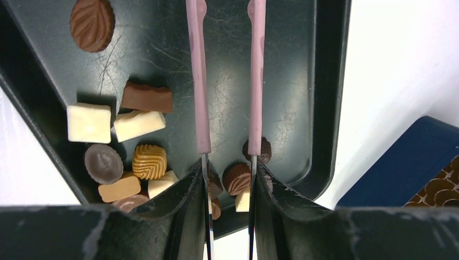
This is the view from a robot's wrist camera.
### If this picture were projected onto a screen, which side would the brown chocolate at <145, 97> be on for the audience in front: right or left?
left

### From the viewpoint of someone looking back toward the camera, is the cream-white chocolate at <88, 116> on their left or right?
right

